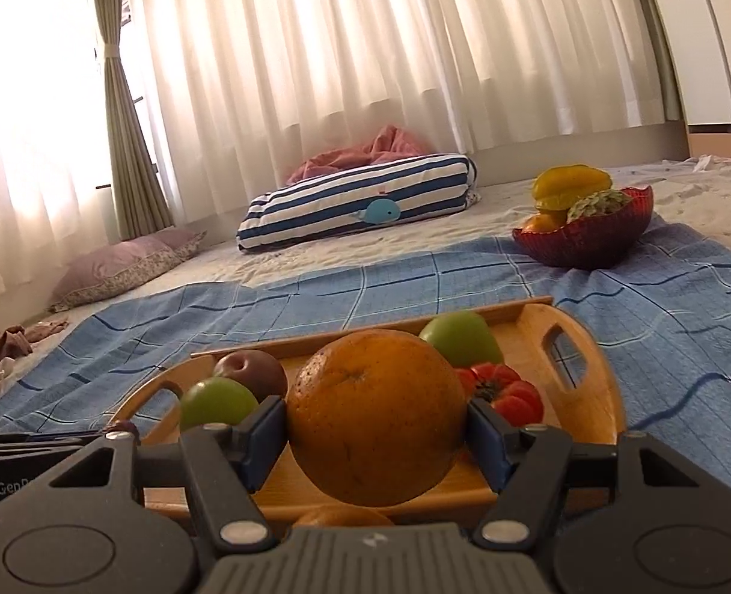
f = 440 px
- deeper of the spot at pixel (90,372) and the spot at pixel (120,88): The spot at pixel (120,88)
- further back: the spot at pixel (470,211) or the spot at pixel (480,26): The spot at pixel (480,26)
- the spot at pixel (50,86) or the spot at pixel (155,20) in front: The spot at pixel (50,86)
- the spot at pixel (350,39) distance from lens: 1.57 metres
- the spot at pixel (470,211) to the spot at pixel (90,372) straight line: 0.96 metres
